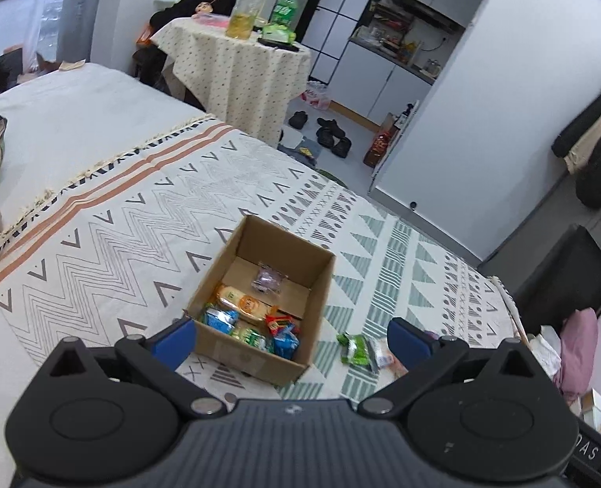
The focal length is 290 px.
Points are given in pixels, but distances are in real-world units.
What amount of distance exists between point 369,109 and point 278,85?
193.1cm

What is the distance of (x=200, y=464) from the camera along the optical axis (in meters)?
0.040

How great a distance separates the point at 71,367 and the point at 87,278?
1.257 feet

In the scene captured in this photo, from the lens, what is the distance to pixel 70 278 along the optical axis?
346 mm

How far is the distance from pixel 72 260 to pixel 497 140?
181.2cm

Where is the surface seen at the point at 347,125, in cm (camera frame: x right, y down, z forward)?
(42.4, -106.8, 247.1)

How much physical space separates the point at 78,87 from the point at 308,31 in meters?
2.840

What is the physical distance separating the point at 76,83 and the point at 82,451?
1.199 m

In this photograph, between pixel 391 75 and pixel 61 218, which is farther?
pixel 391 75

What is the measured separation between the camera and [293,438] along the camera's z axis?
4.9 centimetres

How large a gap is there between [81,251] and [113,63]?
141.7 cm

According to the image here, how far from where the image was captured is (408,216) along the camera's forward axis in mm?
1717

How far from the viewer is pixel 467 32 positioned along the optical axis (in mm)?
1058

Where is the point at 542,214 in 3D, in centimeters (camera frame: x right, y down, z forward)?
(141.5, -17.8, 126.6)

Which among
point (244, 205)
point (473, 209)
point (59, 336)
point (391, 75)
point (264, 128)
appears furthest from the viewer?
point (391, 75)

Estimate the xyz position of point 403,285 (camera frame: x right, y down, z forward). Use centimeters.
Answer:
(23.0, 9.1, 62.0)

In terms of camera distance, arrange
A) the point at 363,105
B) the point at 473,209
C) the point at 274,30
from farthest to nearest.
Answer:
the point at 363,105
the point at 473,209
the point at 274,30

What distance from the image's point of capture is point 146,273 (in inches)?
15.89

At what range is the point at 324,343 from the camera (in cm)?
44.6

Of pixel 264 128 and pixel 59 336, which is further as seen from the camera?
pixel 264 128

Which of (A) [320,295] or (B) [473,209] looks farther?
(B) [473,209]

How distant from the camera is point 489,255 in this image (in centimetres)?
166.1

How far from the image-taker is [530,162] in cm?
123.0
